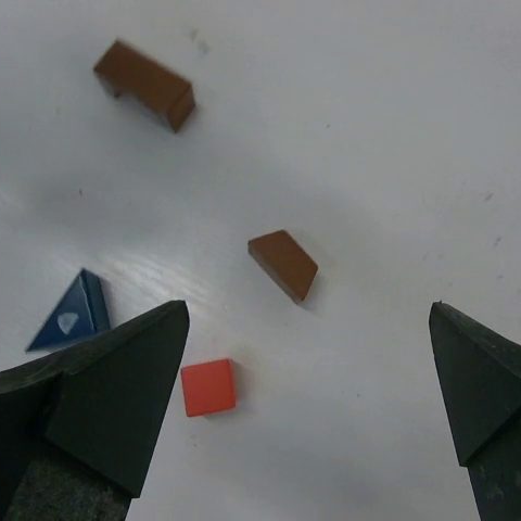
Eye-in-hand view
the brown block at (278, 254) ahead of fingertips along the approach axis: 9.9cm
